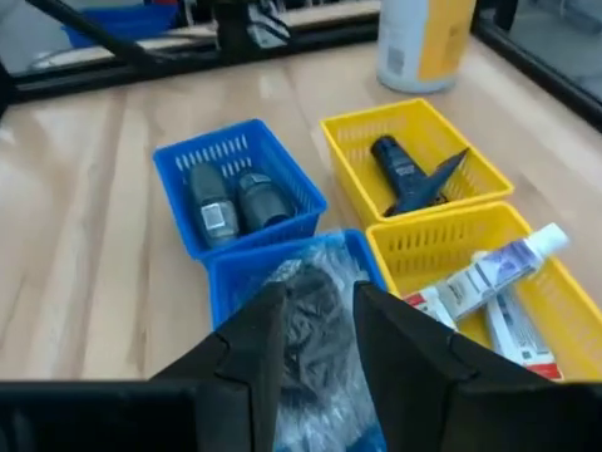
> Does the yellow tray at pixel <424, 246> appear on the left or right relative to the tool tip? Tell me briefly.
Looks like right.
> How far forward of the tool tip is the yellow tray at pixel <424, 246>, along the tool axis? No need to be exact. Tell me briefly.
Around 8 in to go.
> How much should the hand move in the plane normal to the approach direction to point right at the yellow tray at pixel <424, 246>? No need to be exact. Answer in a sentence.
Shift 4 in to the right and 3 in down.
